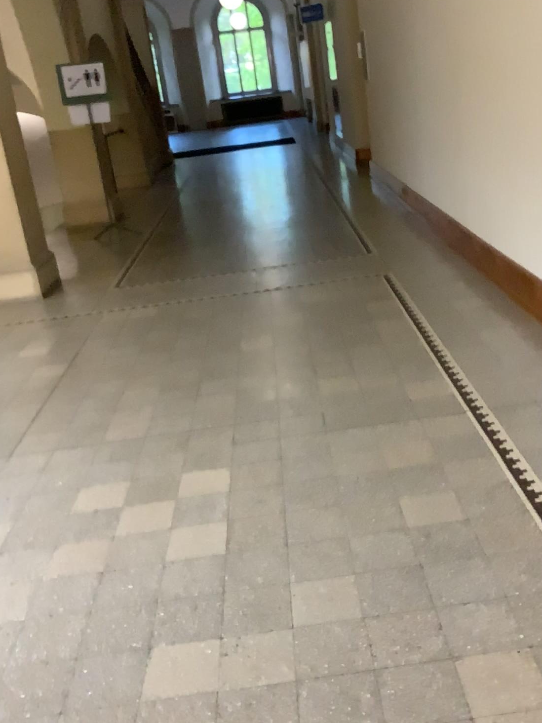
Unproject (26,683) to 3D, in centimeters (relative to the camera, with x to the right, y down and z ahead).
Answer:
(-65, 85, 220)

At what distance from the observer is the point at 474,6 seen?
4677 mm

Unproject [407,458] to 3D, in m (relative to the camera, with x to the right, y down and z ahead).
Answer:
(0.52, 0.37, 3.06)

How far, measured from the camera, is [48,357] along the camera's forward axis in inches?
190

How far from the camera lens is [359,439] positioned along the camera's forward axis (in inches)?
128

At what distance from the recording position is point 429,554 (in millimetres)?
2465

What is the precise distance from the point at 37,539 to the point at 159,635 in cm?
78

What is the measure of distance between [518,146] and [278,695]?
3.25 metres

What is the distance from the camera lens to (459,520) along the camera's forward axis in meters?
2.61

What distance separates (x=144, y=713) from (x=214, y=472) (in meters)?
1.21

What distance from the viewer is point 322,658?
2.12 m

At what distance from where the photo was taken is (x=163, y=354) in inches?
180

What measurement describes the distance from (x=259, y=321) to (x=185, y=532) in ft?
7.48

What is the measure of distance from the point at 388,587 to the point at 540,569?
0.44 metres

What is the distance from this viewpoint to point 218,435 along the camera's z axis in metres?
3.48

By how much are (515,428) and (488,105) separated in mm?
2375

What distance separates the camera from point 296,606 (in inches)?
91.8

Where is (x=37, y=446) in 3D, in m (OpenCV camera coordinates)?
(-1.04, 0.38, 3.63)
